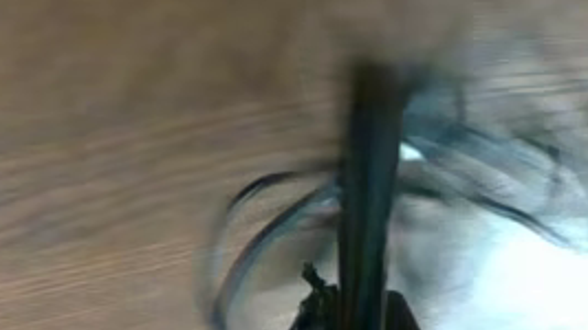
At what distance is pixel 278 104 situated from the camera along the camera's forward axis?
302 millimetres

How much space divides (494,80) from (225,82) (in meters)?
0.130

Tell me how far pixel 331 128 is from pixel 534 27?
115mm

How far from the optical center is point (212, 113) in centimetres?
29.4

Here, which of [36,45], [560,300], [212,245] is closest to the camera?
[36,45]

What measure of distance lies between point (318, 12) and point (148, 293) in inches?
5.27

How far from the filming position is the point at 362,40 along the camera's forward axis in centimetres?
30.8

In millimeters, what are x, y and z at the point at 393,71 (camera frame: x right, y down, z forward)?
(45, -42, 316)

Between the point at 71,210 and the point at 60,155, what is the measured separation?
22 millimetres

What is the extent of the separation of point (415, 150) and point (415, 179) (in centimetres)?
1.3

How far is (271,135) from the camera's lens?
0.304 metres

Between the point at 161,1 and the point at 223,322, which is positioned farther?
the point at 223,322

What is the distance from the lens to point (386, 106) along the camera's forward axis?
0.318m

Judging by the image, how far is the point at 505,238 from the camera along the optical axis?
0.356 meters

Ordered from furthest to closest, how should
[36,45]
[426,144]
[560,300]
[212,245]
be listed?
1. [560,300]
2. [426,144]
3. [212,245]
4. [36,45]

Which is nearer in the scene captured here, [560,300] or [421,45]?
[421,45]

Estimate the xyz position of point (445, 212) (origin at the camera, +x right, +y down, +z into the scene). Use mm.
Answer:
(73, 22, 340)

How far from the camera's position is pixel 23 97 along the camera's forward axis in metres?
0.270

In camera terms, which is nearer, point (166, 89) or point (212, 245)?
point (166, 89)

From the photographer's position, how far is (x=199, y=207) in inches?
11.87

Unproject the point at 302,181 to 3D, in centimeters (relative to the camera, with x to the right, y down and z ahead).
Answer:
(0.5, 0.6, 31.3)

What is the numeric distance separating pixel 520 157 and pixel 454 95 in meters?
0.051

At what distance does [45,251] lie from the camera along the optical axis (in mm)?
286
